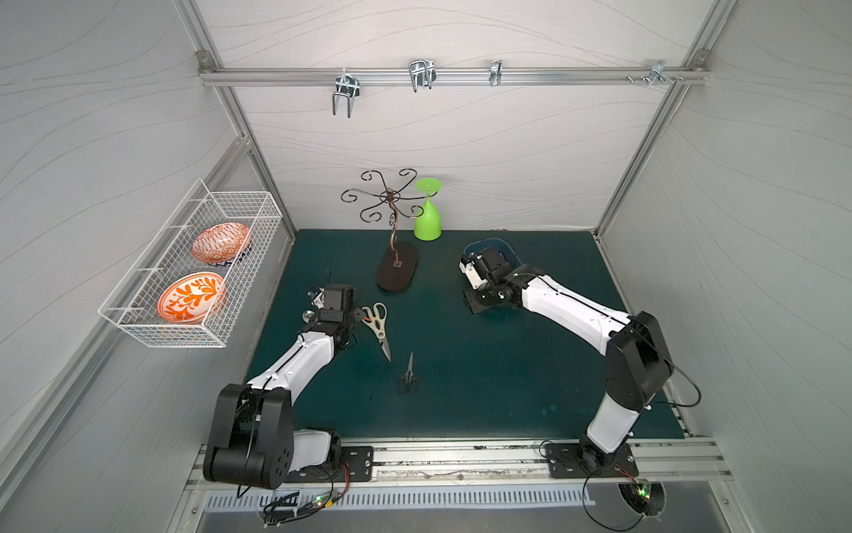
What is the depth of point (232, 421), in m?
0.426
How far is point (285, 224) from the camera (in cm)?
119.6
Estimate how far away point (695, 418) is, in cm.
84.7
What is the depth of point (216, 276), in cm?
64.3
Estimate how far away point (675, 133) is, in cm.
89.6
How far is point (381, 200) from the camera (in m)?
0.875
